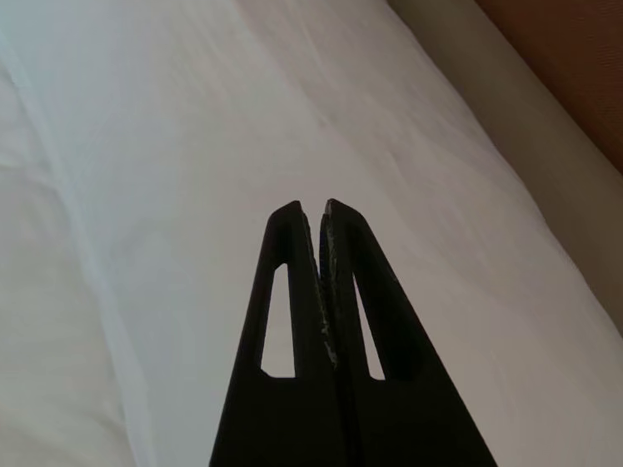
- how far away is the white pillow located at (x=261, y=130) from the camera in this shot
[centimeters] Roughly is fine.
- 37 centimeters.
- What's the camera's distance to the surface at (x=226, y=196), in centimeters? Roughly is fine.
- 35 centimeters.
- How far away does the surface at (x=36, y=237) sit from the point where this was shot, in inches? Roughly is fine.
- 19 inches.
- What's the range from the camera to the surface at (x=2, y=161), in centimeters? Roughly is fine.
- 52 centimeters.
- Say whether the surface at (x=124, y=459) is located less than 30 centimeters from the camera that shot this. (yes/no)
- No.
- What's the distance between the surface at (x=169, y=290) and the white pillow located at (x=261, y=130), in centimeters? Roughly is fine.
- 12 centimeters.
